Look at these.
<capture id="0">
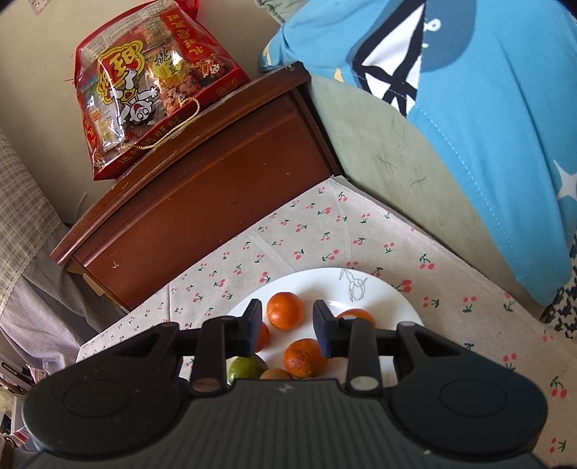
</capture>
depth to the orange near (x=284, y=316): 21 centimeters
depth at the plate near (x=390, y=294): 19 centimeters
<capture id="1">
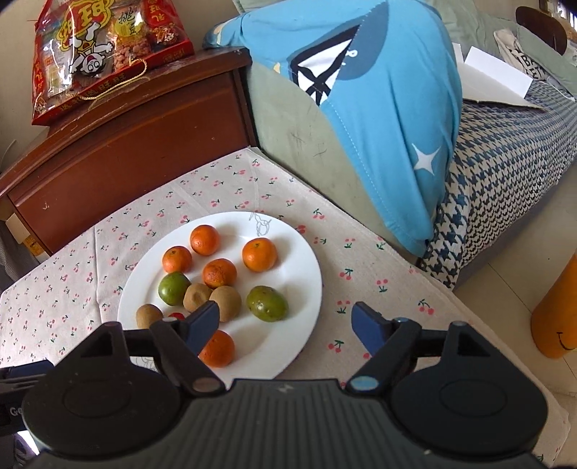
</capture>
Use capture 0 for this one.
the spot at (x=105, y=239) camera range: 35 centimeters
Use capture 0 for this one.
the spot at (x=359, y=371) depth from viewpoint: 6 centimeters
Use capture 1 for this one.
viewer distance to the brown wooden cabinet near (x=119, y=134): 32 centimeters
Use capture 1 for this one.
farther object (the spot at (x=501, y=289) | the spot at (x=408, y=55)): the spot at (x=501, y=289)
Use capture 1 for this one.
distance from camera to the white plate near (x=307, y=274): 23 centimeters
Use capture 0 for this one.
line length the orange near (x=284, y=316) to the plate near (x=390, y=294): 8 centimeters
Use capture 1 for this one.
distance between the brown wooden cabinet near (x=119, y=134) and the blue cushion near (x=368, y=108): 34 centimeters
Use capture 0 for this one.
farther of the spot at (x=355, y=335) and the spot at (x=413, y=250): the spot at (x=413, y=250)
